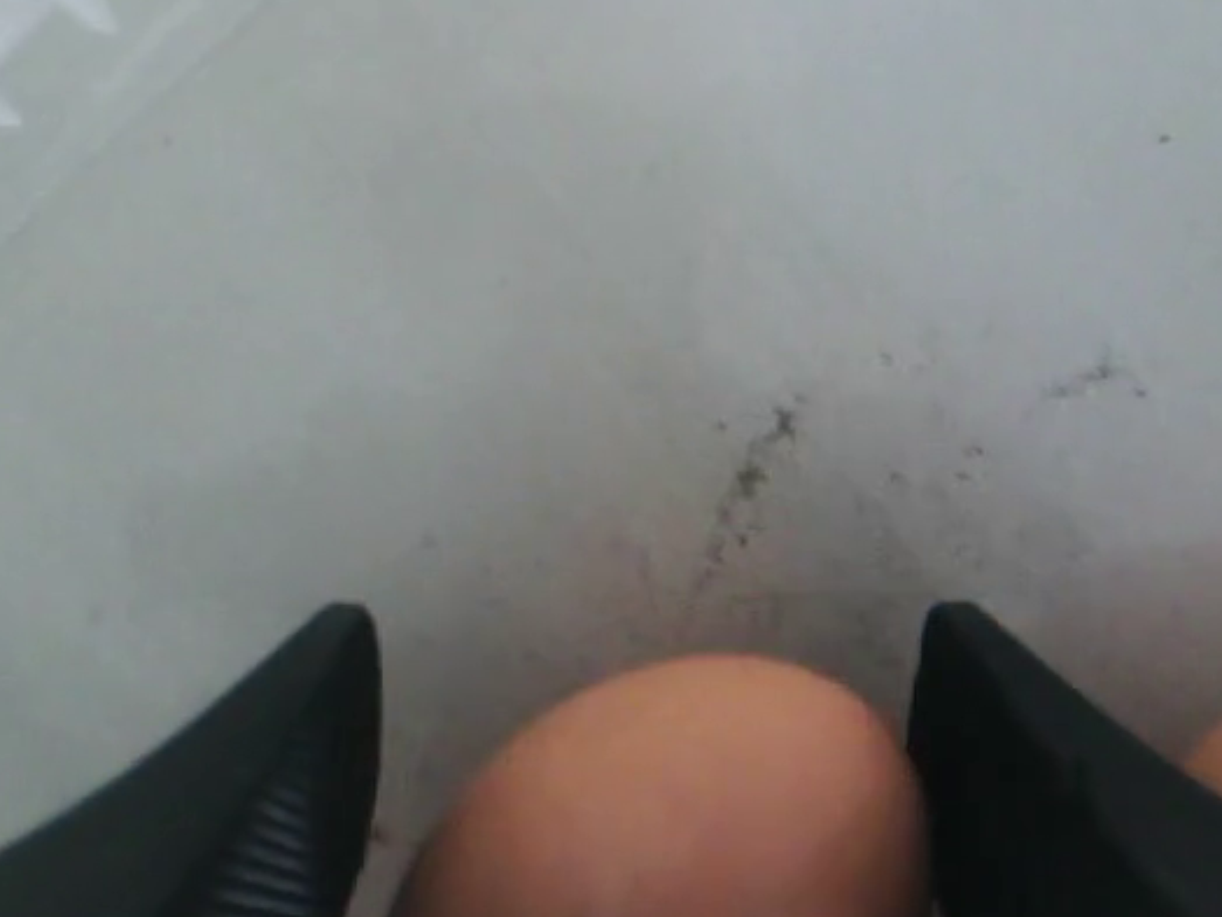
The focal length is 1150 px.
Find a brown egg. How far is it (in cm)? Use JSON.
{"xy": [705, 822], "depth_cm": 9.1}
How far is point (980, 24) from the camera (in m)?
0.120
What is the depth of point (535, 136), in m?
0.122
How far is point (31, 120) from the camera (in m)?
0.121
